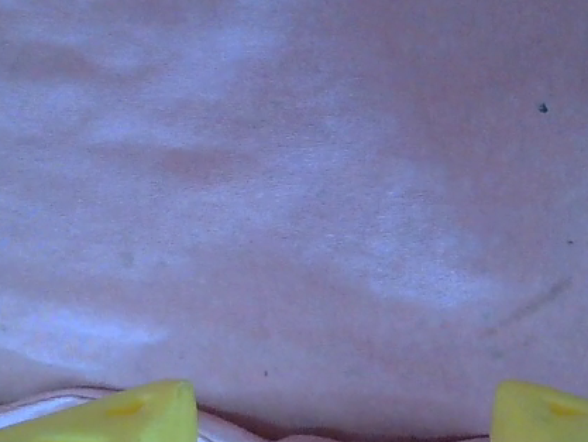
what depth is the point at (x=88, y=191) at approx. 187 mm
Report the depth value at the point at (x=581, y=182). approx. 147 mm
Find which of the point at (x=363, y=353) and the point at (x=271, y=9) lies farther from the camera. the point at (x=363, y=353)
